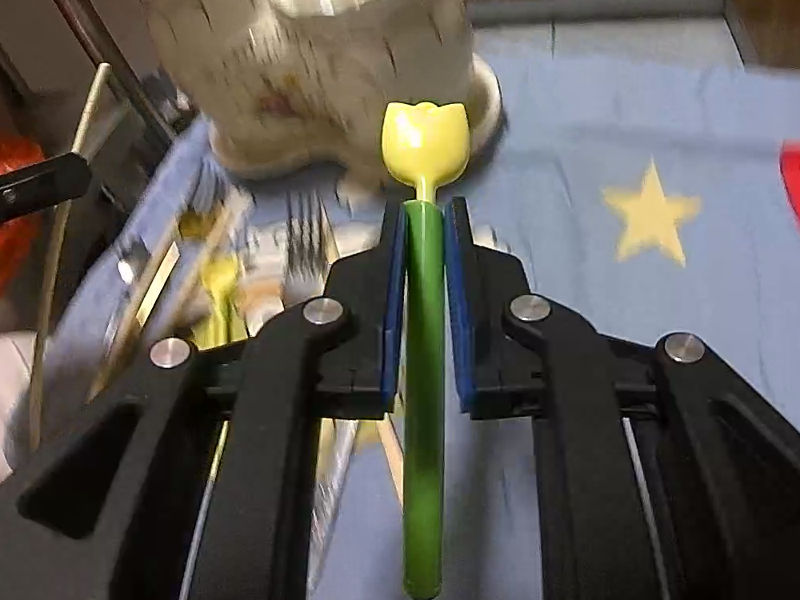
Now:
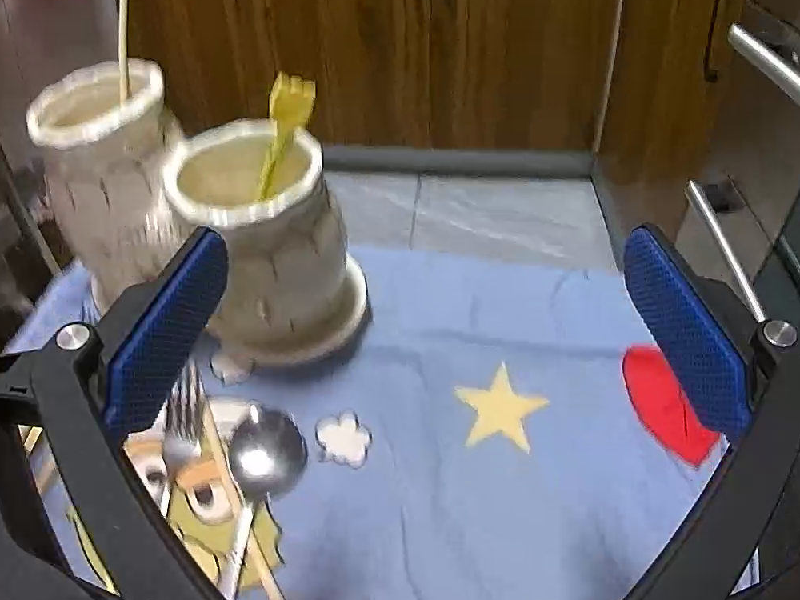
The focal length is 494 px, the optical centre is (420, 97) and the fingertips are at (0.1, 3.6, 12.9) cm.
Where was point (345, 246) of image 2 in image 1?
[468, 34]
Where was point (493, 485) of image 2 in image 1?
[648, 302]
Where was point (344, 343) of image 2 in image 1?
[477, 153]
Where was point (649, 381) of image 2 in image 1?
out of view
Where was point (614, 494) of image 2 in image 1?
[784, 316]
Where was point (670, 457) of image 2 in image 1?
out of view
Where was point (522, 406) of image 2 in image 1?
[675, 210]
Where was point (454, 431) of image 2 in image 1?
[601, 239]
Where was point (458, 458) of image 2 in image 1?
[607, 268]
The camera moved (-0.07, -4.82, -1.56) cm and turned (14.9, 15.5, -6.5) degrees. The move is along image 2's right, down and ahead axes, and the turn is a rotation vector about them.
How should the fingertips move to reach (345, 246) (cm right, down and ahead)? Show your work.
Same point in image 1: (468, 34)
Lens distortion: too large to triangulate
Estimated depth ≈ 24.9 cm
Right of the camera ≈ -3.9 cm
Down from the camera ≈ 7.9 cm
Offset = (right, down, depth) − fingertips = (-3.9, 7.9, 24.9) − (0.1, 3.6, 12.9) = (-4.0, 4.3, 12.0) cm
Between the fingers? no
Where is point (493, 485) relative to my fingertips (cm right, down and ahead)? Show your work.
Same point in image 1: (648, 302)
Lens distortion: too large to triangulate
Estimated depth ≈ 18.3 cm
Right of the camera ≈ 3.5 cm
Down from the camera ≈ 18.9 cm
Offset = (right, down, depth) − fingertips = (3.5, 18.9, 18.3) − (0.1, 3.6, 12.9) = (3.4, 15.3, 5.4) cm
Between the fingers? no
